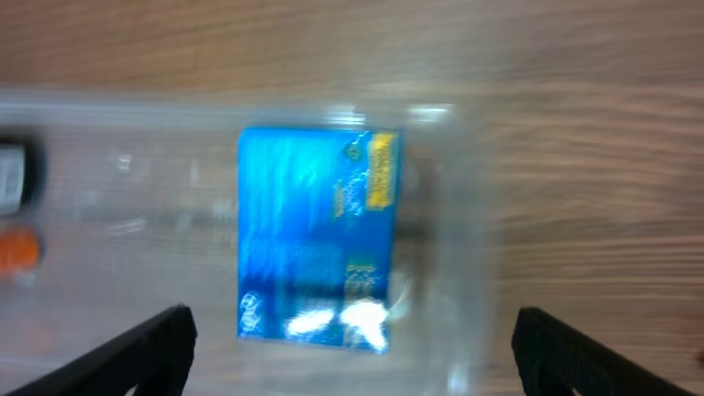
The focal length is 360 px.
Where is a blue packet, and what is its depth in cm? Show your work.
Location: (319, 174)
Edges: (314, 344), (320, 129)
Apparent span = √((320 − 314)² + (344 − 129)²) = 215 px
True span ≈ 10.7 cm
Distance = focal length × true span / apparent span = 360 × 10.7 / 215 = 17.9 cm
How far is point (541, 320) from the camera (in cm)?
8.2
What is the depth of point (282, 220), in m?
0.173
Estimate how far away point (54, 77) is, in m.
0.225
